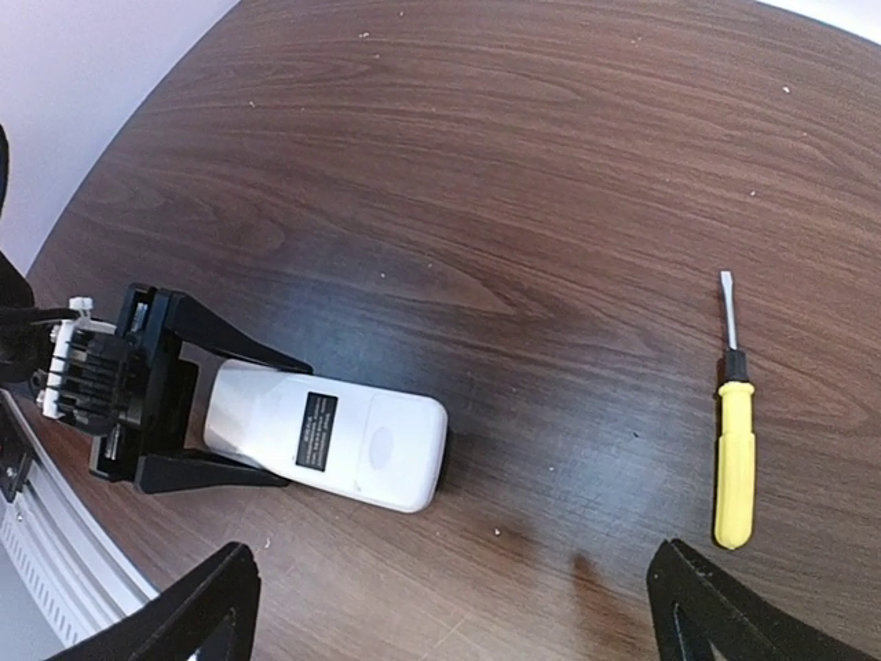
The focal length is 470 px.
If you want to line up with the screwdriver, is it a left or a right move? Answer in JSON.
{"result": "right"}
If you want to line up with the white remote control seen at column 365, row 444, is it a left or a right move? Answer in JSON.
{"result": "left"}
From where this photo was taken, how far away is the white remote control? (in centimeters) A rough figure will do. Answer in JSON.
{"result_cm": 21}
